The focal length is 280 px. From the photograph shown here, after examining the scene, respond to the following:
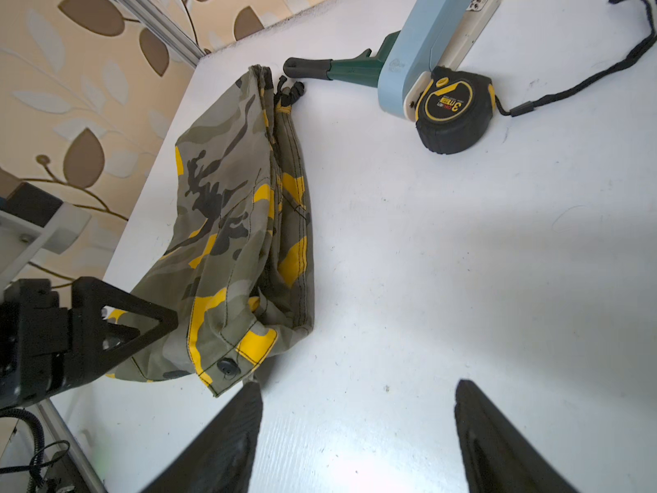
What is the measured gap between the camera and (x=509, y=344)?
0.17 m

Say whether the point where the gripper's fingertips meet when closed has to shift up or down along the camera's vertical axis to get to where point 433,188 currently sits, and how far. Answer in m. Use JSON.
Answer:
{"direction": "up", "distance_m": 0.097}

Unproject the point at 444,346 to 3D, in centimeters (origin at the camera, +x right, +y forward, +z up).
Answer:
(8.6, 19.6, -6.8)

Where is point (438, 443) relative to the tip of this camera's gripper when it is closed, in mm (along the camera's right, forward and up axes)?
(66, 86, -75)

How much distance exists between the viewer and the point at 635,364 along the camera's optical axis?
5.41 inches

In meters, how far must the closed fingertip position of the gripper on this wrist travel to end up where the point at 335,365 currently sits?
0.15

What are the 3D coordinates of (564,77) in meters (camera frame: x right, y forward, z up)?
(0.190, 0.201, 0.127)

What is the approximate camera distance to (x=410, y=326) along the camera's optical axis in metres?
0.21

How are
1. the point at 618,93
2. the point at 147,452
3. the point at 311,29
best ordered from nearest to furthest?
the point at 618,93 → the point at 147,452 → the point at 311,29

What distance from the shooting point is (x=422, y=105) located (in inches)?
8.95

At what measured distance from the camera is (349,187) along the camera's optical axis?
0.29 m

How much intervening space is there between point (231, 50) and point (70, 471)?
70.1 cm

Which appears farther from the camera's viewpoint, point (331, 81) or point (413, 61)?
point (331, 81)

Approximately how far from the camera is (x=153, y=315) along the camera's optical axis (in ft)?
0.83

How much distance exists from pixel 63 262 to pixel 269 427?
575 millimetres

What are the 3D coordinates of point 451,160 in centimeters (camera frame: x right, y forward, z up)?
(11.1, 23.5, 7.2)

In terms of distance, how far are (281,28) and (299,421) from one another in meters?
0.57

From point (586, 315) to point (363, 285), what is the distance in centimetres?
15.6

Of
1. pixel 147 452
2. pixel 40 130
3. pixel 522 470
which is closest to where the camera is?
pixel 522 470

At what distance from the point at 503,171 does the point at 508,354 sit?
0.424 ft

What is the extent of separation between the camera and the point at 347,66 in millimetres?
326

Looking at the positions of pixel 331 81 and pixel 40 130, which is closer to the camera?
pixel 331 81

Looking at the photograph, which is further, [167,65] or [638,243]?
[167,65]

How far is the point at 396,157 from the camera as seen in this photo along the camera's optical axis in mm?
270

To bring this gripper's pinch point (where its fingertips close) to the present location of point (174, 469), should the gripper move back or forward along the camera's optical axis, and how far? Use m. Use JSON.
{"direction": "back", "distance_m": 0.032}

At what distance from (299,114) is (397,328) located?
0.988ft

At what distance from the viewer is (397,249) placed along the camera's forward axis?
23.9 centimetres
